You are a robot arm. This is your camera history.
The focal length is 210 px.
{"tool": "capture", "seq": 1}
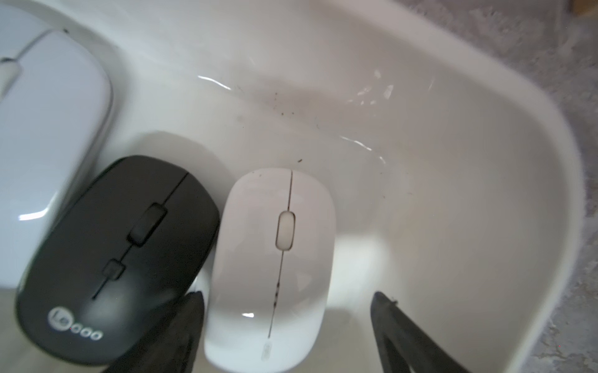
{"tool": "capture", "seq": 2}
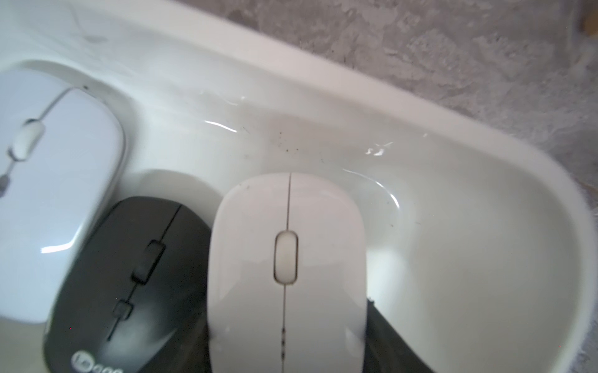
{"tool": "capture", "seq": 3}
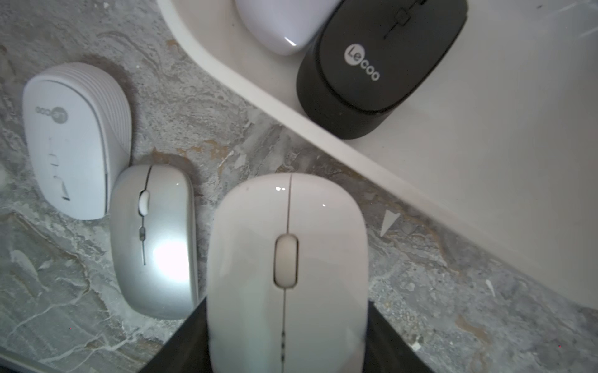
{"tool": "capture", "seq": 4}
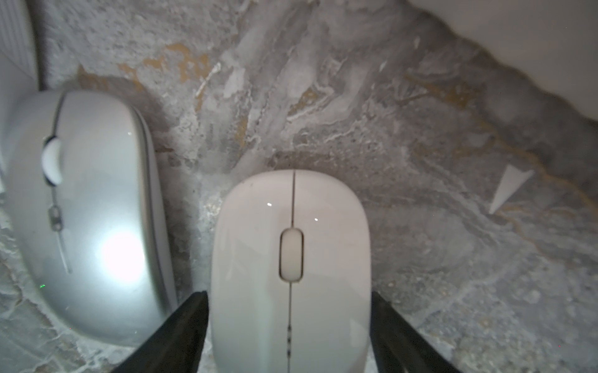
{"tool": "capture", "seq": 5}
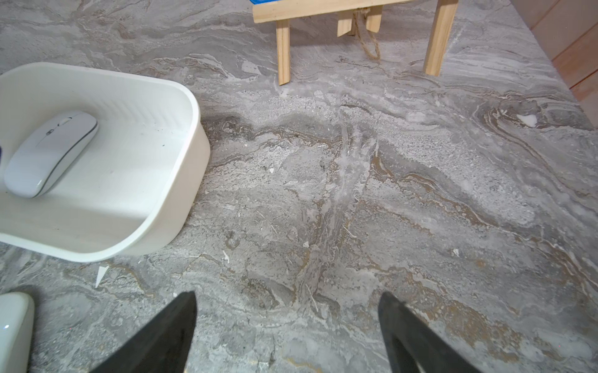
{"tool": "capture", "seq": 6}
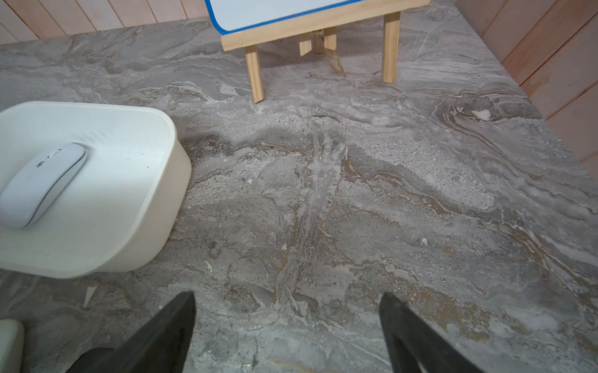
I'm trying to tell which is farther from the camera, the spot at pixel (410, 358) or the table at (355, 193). the table at (355, 193)
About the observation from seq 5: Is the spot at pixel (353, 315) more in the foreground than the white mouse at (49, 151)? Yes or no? yes
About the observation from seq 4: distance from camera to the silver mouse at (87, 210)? 7.6 cm
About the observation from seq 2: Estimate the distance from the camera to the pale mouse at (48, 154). 8.0 cm
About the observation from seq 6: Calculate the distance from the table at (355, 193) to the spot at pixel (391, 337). 16.8 cm
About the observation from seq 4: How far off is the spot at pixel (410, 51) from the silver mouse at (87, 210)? 12.7 cm
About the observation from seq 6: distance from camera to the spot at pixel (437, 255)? 20.9 cm
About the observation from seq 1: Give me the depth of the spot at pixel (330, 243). 9.6 cm
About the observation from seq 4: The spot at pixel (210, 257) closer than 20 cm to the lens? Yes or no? yes
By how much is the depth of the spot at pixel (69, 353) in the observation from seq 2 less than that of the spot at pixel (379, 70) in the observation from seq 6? 24.3 cm
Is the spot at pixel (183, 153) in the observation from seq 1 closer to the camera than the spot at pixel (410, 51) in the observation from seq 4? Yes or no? no
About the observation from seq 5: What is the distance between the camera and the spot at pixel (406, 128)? 25.8 cm
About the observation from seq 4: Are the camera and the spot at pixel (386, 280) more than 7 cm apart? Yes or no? yes
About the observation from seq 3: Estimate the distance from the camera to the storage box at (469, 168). 13.8 cm
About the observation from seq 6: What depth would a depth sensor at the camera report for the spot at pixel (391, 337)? 8.7 cm
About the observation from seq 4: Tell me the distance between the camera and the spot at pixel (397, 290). 9.4 cm
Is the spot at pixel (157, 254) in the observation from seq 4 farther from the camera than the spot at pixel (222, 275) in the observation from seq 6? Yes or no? no
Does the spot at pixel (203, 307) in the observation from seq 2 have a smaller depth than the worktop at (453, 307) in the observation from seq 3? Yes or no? yes
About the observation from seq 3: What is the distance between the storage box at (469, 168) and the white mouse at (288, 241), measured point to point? 14.1 cm
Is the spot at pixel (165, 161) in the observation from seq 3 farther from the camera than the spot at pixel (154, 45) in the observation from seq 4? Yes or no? yes
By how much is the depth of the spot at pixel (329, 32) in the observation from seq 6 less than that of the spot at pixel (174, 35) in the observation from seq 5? 10.4 cm
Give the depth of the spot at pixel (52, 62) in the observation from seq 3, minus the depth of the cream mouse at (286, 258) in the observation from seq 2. 8.1 cm
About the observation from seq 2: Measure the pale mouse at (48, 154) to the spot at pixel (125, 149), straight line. 2.4 cm
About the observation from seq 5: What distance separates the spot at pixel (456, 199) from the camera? 22.2 cm
